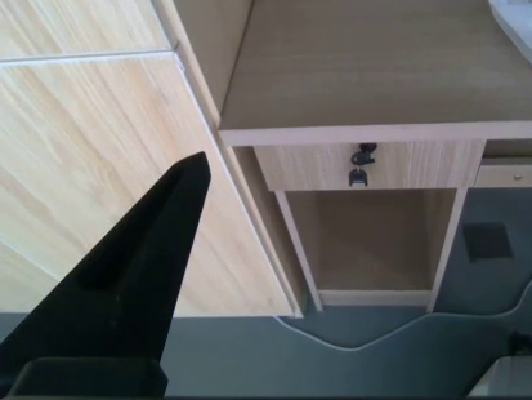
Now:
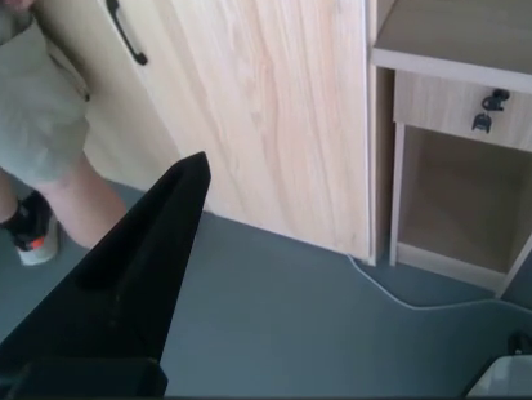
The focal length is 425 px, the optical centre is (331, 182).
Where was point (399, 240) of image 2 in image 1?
[319, 288]
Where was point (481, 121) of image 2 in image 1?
[356, 177]
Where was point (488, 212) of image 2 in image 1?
[398, 231]
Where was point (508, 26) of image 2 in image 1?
[356, 72]
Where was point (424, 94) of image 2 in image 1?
[291, 161]
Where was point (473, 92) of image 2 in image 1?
[339, 149]
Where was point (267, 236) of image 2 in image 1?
[181, 319]
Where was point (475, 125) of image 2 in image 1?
[352, 181]
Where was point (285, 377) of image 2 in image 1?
out of view
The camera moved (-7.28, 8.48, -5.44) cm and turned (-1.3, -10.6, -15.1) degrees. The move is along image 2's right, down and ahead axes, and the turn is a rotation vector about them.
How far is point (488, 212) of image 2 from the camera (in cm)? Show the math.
Same point in image 1: (398, 231)
Lens distortion: small
With the camera's turn undone = (398, 231) rotated by (1.3, 10.6, 15.1) degrees = (466, 250)
Disparity in y = 250 − 212 = 38 px
Pixels from centre = 250 − 182 = 68 px
Depth = (focal length × move down − pixels from centre × move ahead) / disparity = (425 × 8.48 − 68 × (-5.44)) / 38 = (3604 − (-369.92)) / 38 = 3973.92 / 38 = 104.6 cm
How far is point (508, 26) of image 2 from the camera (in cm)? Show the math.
Same point in image 1: (356, 72)
Lens distortion: small
With the camera's turn undone = (356, 72) rotated by (1.3, 10.6, 15.1) degrees = (467, 79)
Disparity in y = 79 − 26 = 53 px
Pixels from centre = 79 − 182 = -103 px
Depth = (focal length × move down − pixels from centre × move ahead) / disparity = (425 × 8.48 − (-103) × (-5.44)) / 53 = (3604 − 560.32) / 53 = 3043.68 / 53 = 57.4 cm
